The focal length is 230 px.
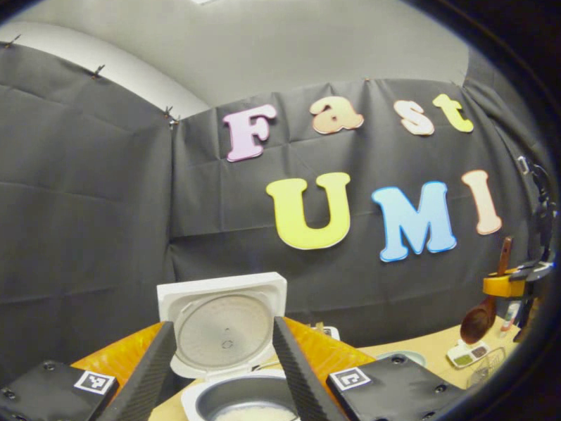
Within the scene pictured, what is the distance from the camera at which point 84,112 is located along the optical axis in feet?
2.028

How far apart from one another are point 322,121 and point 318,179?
359 mm

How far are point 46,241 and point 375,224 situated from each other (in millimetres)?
1192

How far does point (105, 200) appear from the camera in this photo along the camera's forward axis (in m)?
0.714

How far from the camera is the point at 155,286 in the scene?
878 millimetres

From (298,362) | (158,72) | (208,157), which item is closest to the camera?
(298,362)

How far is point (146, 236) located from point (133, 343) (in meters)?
0.987

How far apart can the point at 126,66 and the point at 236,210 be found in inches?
87.22

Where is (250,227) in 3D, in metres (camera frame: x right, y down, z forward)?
(-0.129, 0.086, 0.980)

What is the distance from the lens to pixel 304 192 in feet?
3.149

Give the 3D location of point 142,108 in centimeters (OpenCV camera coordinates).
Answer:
(-76.3, -71.8, 102.6)

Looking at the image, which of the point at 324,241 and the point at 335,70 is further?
the point at 335,70

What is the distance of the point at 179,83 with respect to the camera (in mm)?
2324

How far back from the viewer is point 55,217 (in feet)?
1.545

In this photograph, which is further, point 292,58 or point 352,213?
point 292,58

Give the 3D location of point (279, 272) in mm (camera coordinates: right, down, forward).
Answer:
(5, 288, 896)

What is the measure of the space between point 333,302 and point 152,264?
2.738ft

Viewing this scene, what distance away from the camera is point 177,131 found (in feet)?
4.258

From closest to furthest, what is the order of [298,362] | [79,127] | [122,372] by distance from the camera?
[122,372]
[298,362]
[79,127]

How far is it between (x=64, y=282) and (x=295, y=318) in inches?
35.37

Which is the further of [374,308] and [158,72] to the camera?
[158,72]

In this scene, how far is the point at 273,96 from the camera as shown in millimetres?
1164

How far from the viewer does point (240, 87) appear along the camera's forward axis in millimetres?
2547
